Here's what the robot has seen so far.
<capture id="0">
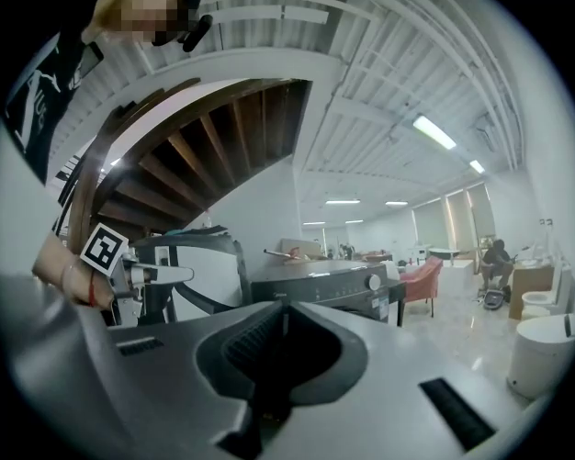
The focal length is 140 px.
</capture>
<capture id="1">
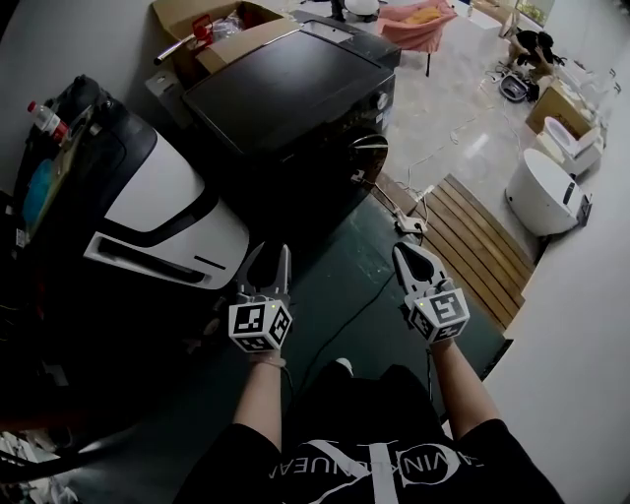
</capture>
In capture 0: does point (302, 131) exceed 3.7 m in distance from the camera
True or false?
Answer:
False.
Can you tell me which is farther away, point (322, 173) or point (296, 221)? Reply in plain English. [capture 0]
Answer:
Point (322, 173) is more distant.
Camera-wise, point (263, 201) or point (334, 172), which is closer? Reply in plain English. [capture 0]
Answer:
Point (263, 201) is closest.
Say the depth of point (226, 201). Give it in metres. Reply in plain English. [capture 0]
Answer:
Looks like 1.88 m.
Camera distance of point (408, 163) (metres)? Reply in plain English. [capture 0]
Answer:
It's roughly 2.45 m from the lens.
